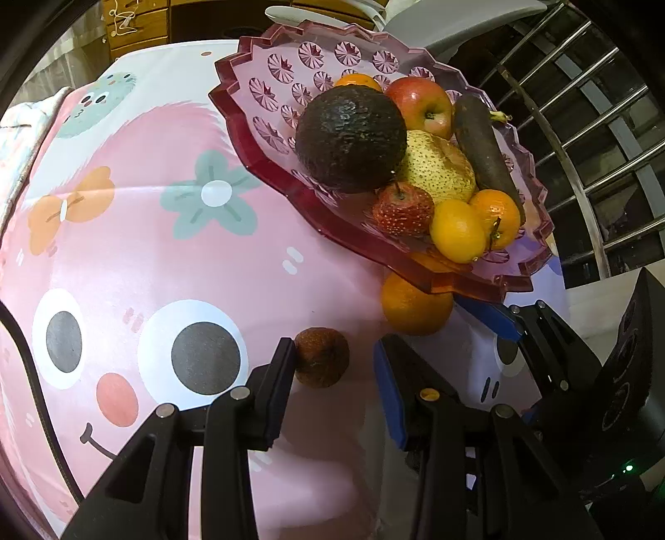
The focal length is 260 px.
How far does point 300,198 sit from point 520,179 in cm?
21.9

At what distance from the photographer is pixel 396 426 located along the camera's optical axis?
0.237 ft

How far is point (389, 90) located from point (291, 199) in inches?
6.32

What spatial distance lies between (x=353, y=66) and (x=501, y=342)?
294mm

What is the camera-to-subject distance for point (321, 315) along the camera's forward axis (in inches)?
5.92

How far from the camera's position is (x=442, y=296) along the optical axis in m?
0.136

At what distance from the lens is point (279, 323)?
0.467 feet

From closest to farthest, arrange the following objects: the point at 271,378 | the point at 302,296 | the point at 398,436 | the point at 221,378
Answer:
the point at 398,436
the point at 271,378
the point at 221,378
the point at 302,296

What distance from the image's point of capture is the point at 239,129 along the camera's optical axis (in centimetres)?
8.9

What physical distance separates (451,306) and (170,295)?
0.167 metres

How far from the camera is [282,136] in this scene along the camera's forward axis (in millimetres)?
133

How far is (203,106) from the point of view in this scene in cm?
16.2

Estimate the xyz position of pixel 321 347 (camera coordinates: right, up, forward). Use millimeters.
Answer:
(-5, -32, 123)

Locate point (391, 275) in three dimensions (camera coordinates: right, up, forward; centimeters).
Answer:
(3.6, 0.4, 15.0)

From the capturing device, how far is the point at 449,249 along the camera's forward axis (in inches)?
4.81

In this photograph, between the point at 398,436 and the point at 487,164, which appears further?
the point at 487,164

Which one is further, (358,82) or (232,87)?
(358,82)

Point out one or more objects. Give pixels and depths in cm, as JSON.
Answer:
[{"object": "tablecloth", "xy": [166, 258], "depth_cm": 13.1}, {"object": "small shrivelled brown fruit", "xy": [322, 357], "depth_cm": 12.2}]
